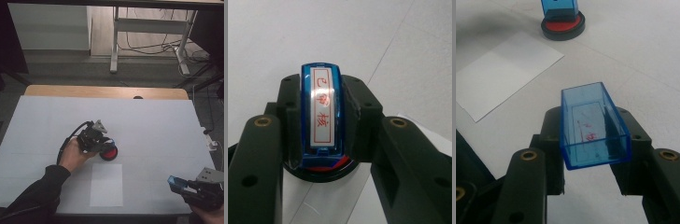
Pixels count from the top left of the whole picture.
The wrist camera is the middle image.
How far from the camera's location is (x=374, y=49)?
0.192 metres

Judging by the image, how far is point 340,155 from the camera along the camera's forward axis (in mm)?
104

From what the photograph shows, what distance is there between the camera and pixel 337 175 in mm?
134

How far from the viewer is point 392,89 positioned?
0.180m

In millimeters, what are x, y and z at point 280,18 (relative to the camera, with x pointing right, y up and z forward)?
(-56, 89, 186)

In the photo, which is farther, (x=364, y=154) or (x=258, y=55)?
(x=258, y=55)

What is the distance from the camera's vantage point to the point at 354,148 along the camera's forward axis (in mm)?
93

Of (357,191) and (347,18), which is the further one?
(347,18)

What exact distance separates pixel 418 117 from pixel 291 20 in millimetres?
142

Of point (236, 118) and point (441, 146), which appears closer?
point (236, 118)

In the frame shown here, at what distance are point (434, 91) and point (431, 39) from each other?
5.7 cm

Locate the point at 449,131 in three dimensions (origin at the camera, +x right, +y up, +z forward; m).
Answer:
(0.085, -0.015, 0.175)

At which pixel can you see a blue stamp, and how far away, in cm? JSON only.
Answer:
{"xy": [320, 116], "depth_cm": 10.1}

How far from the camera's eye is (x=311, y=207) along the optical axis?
13.3cm

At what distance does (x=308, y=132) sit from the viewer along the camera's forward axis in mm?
100

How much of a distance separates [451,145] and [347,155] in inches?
4.24

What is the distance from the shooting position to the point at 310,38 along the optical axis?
0.184m

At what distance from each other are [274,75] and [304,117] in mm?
81
